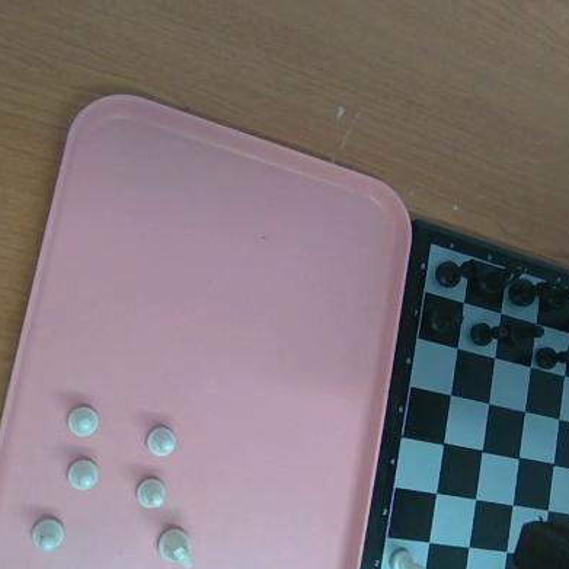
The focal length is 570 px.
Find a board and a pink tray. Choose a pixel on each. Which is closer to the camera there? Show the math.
Board: at (501, 443), depth ≈ 38.5 cm
Pink tray: at (216, 297), depth ≈ 33.8 cm
Compare the depths: 33.8 < 38.5
Answer: pink tray
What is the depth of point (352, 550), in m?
0.35
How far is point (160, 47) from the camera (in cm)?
33.9
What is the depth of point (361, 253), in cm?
37.0
